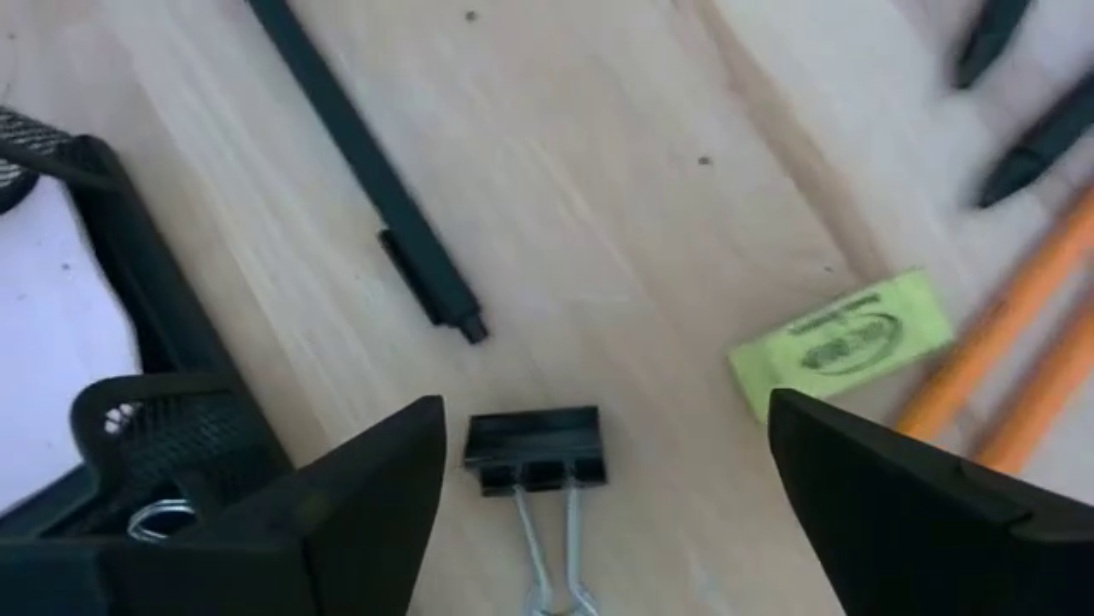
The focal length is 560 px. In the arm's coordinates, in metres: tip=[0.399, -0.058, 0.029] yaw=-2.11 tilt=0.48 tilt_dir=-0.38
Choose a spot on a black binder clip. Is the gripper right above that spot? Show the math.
Black binder clip: pixel (534, 452)
Going straight down, the gripper lands at: (602, 404)
Gap right in the image ≈ -0.016 m
Gap up in the image ≈ -0.011 m
Image right, in the arm's axes = (cos(yaw), sin(yaw)) = (cos(-2.11), sin(-2.11)) = (-0.513, -0.858)
Image up, in the arm's axes = (-sin(yaw), cos(yaw)) = (0.858, -0.513)
Move = gap right × image right + gap up × image up = -0.016 × (-0.513, -0.858) + (-0.011) × (0.858, -0.513) = (-0.001, 0.019) m
Target = tip + move = (0.399, -0.058) + (-0.001, 0.019) = (0.398, -0.039) m
Distance to move = √((-0.001)² + 0.019²) = 0.019 m
Lined up (within 0.02 m)? 0.019 < 0.02, so yes
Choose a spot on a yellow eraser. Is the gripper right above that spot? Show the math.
Yellow eraser: pixel (879, 327)
Going straight down, the gripper lands at: (602, 404)
Gap right in the image ≈ 0.065 m
Gap up in the image ≈ 0.018 m
Image right, in the arm's axes = (cos(yaw), sin(yaw)) = (cos(-2.11), sin(-2.11)) = (-0.513, -0.858)
Image up, in the arm's axes = (-sin(yaw), cos(yaw)) = (0.858, -0.513)
Move = gap right × image right + gap up × image up = 0.065 × (-0.513, -0.858) + 0.018 × (0.858, -0.513) = (-0.018, -0.065) m
Target = tip + move = (0.399, -0.058) + (-0.018, -0.065) = (0.381, -0.123) m
Distance to move = √((-0.018)² + (-0.065)²) = 0.067 m
Lined up (within 0.02 m)? 0.067 ≥ 0.02, so no
